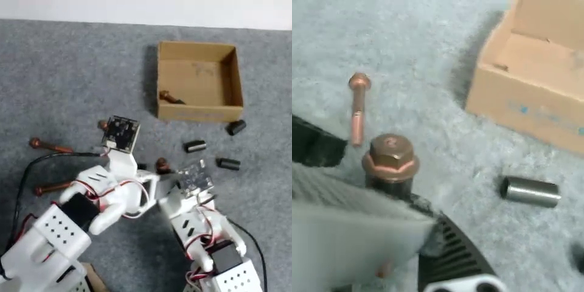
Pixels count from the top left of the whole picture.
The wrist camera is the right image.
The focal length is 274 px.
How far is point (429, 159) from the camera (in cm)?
21.8
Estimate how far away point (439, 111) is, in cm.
25.1
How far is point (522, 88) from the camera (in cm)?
20.4
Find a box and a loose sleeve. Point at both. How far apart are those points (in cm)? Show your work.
Box: at (540, 103), depth ≈ 20.6 cm
Loose sleeve: at (531, 190), depth ≈ 18.9 cm
Offset in the image plane ≈ 6.4 cm
Depth offset = 20.6 - 18.9 = 1.7 cm
Distance = √(offset in the image plane² + depth offset²) = √(6.4² + 1.7²) = 6.6 cm
